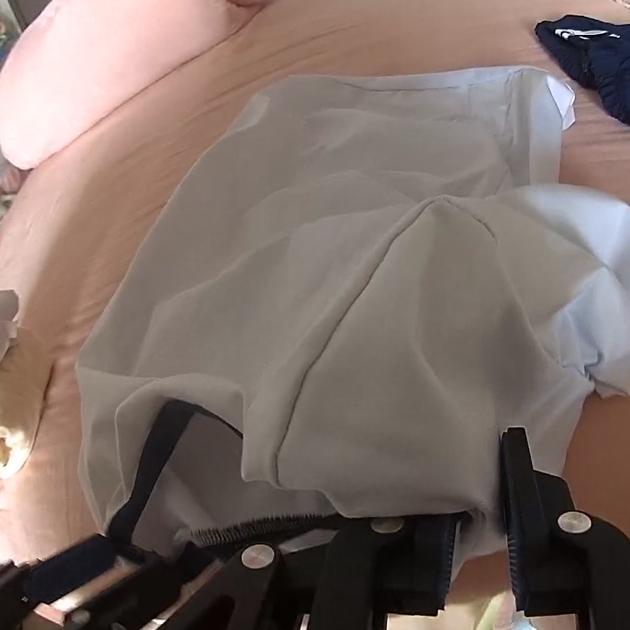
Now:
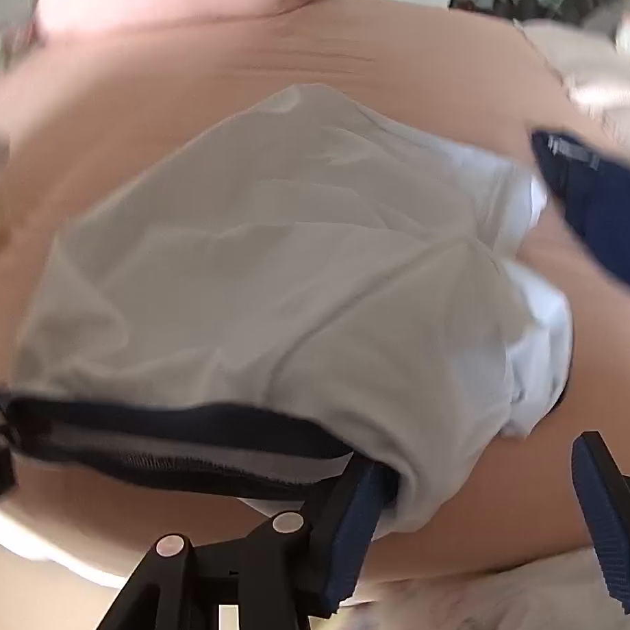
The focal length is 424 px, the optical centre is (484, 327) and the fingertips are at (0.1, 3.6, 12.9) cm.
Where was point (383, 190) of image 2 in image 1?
[389, 156]
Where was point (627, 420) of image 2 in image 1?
out of view
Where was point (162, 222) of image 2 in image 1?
[166, 293]
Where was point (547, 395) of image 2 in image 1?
out of view
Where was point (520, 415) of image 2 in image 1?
[606, 375]
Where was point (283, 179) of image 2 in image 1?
[281, 189]
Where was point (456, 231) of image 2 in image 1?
[477, 168]
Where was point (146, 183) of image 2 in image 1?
[138, 263]
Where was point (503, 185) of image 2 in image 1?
[519, 96]
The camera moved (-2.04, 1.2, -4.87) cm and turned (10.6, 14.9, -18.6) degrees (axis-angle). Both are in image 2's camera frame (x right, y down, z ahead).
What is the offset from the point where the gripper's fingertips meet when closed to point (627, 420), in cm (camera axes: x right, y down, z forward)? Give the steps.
Match in image 1: out of view, so can't triangulate
Estimated depth: about 26.9 cm
Right of the camera: about 9.6 cm
Down from the camera: about 6.3 cm
From the fingertips = (right, down, depth) - fingertips = (9.6, 6.3, 26.9) - (0.1, 3.6, 12.9) = (9.5, 2.7, 14.0) cm
Is that point where the fingertips would close? no
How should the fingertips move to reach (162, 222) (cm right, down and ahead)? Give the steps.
Match in image 1: (166, 293)
Lens distortion: significant, but it mostly cancels in the depth
With the camera's turn undone = (166, 293) rotated by (-10.6, -14.9, 18.6) degrees = (-15, 226)
Shift in x = -15 - 162 = -177 px
Pixels from centre = -15 - 484 = -499 px
Depth = (focal length * move right - pixels from centre * move ahead) / shift = (424 * (-2.04) - (-499) * (-4.87)) / (-177) = (-864.96 - 2430.13) / (-177) = -3295.09 / (-177) = 18.6 cm
Right of the camera: about -18.6 cm
Down from the camera: about -6.0 cm
From the fingertips = (right, down, depth) - fingertips = (-18.6, -6.0, 18.6) - (0.1, 3.6, 12.9) = (-18.7, -9.6, 5.7) cm
Is that point where the fingertips would close? no
